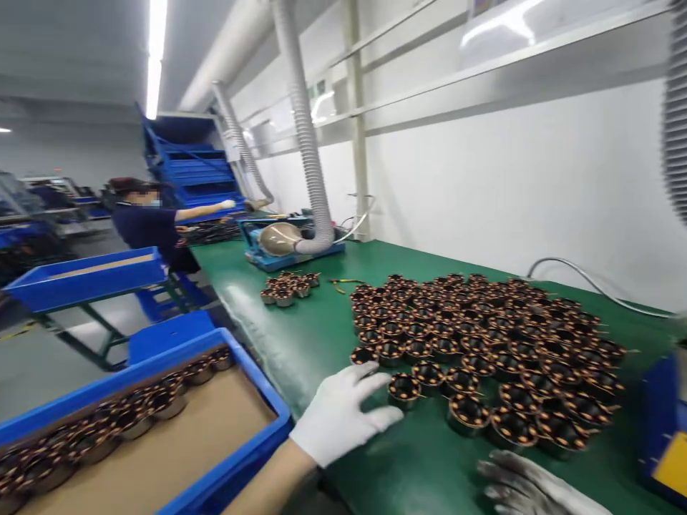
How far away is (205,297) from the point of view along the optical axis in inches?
79.47

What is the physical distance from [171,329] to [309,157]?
111.2 centimetres

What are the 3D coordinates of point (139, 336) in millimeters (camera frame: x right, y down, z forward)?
(-882, 457, 1049)

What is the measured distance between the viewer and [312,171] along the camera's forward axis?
2.808ft

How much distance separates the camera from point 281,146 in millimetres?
1588

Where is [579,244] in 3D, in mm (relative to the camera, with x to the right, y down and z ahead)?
(944, -72, 849)

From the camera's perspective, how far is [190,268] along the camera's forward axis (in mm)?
2112

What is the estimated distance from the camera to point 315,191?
85.4 centimetres

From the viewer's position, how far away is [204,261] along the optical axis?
115.5 centimetres

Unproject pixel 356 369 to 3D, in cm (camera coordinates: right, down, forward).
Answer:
(2.0, 22.4, 33.9)

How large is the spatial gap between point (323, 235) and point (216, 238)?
3.180 feet

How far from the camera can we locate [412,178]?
959 mm

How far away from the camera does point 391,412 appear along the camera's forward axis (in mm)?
284

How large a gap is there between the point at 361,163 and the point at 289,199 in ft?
3.314

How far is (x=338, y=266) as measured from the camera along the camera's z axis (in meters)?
1.142
